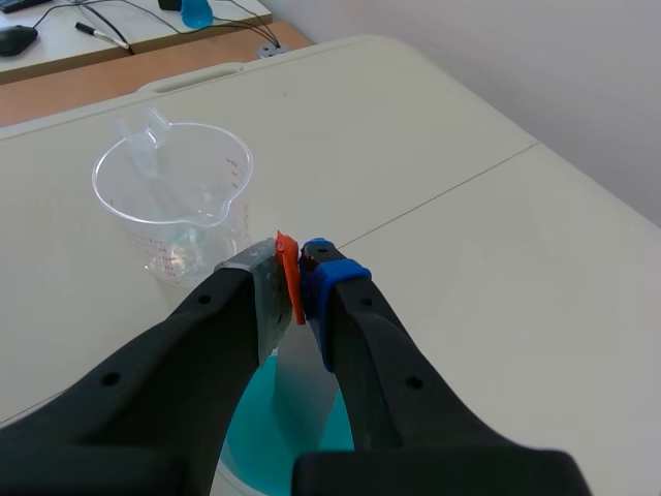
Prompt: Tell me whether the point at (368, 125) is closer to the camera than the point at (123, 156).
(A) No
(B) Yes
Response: (A) No

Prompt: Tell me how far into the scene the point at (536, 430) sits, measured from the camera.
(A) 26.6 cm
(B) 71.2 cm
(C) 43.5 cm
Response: (A) 26.6 cm

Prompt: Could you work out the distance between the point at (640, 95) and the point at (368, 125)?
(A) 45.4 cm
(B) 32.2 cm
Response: (B) 32.2 cm

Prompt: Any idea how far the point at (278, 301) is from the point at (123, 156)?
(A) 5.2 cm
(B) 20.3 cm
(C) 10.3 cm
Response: (B) 20.3 cm

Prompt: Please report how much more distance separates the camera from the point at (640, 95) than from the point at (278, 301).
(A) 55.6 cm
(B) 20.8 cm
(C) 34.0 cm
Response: (C) 34.0 cm

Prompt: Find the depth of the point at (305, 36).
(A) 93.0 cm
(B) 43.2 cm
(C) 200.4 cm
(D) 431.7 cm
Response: (A) 93.0 cm

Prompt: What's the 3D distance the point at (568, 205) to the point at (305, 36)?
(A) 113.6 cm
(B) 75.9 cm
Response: (B) 75.9 cm

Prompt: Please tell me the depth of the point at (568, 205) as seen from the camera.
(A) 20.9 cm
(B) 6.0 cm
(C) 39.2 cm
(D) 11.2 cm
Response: (C) 39.2 cm

